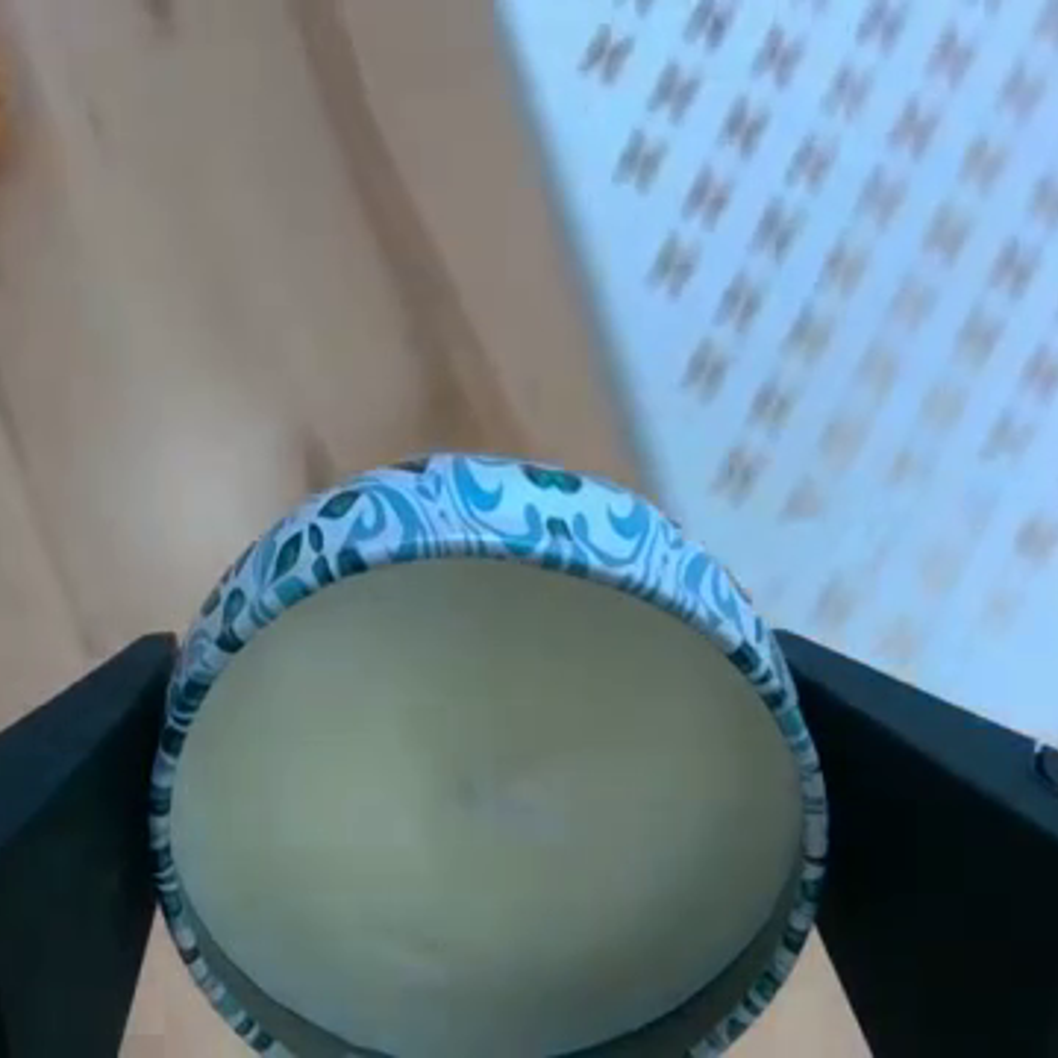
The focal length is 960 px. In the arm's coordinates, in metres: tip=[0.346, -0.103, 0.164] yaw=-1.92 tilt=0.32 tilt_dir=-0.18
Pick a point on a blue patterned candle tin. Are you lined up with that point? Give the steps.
Blue patterned candle tin: at (483, 756)
Where the gripper would land: (487, 685)
Offset right in the picture: about -0.001 m
Offset up in the picture: about 0.001 m
Picture right, in the arm's axes = (cos(yaw), sin(yaw)) = (cos(-1.92), sin(-1.92)) = (-0.342, -0.940)
Picture up, in the arm's axes = (-sin(yaw), cos(yaw)) = (0.940, -0.342)
Move = offset right * picture right + offset up * picture up = -0.001 * (-0.342, -0.940) + 0.001 * (0.940, -0.342) = (0.001, 0.001) m
Target = tip + move = (0.346, -0.103) + (0.001, 0.001) = (0.347, -0.102) m
Distance to move = sqrt(0.001^2 + 0.001^2) = 0.001 m
Lined up (within 0.02 m)? 0.001 < 0.02, so yes
